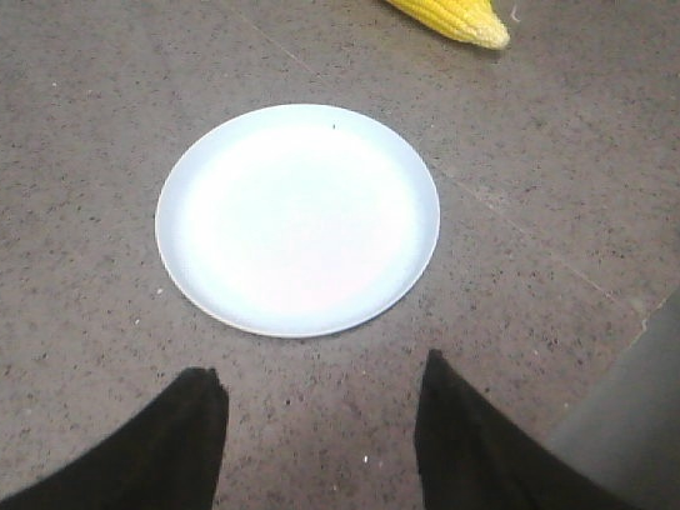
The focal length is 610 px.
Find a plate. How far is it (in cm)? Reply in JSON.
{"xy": [298, 216], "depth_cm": 41.5}
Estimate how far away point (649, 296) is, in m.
0.38
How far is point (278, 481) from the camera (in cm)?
33.2
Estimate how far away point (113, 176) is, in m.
0.44
